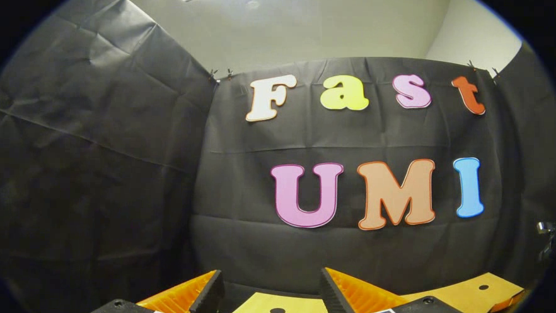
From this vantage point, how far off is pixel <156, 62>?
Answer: Roughly 66.1 centimeters.
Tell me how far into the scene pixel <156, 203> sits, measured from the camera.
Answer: Roughly 65.9 centimeters.
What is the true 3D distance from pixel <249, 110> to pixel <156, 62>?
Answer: Roughly 58.1 centimeters.
